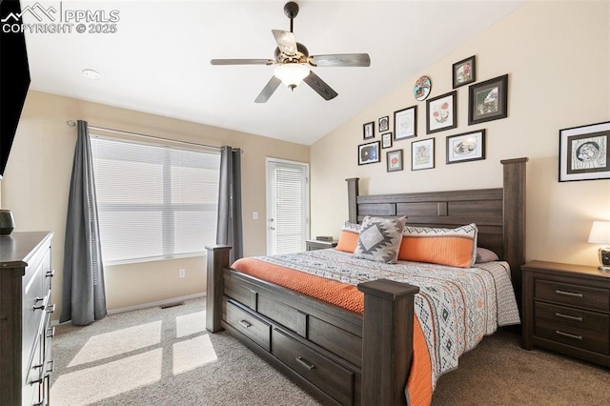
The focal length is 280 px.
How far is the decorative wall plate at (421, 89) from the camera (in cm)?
349.9
